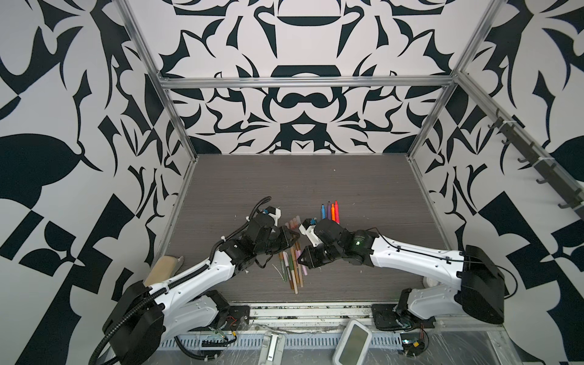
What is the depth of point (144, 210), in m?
0.88
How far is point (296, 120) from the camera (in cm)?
112.3
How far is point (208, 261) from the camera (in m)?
0.53
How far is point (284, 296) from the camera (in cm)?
80.0
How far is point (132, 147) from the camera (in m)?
0.82
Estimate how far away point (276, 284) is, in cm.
82.6
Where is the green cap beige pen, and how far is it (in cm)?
(290, 260), 86.4 cm
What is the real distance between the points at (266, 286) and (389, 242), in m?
0.49
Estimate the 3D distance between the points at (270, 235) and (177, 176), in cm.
70.4
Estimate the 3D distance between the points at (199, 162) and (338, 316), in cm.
95.9
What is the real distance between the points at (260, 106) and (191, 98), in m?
0.31
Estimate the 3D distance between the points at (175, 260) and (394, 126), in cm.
112.8
